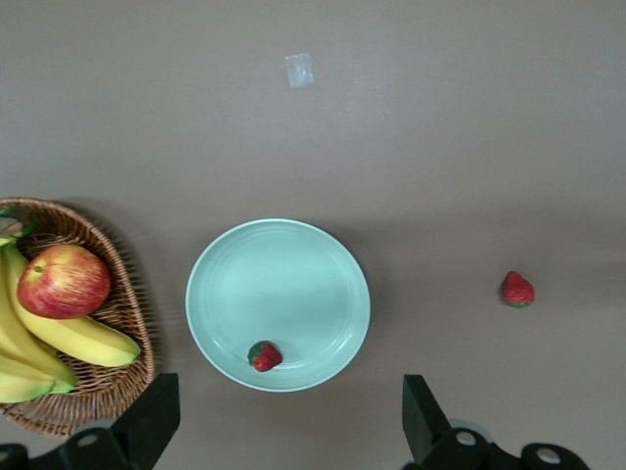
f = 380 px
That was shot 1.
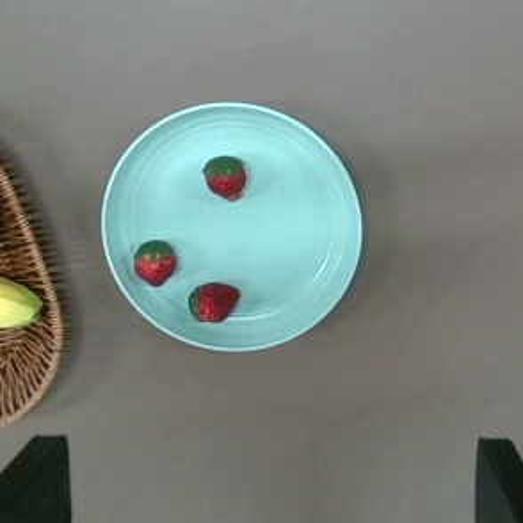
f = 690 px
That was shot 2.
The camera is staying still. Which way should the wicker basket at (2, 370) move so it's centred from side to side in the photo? Right
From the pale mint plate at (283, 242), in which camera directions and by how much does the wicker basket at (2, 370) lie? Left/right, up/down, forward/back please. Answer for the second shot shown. 23.1 cm to the left, 10.6 cm down, 1.2 cm forward
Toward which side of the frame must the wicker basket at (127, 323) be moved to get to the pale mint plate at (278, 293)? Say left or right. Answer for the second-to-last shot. Right
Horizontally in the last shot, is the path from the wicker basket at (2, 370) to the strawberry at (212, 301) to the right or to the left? Right
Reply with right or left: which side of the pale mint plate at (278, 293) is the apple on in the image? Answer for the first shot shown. Left
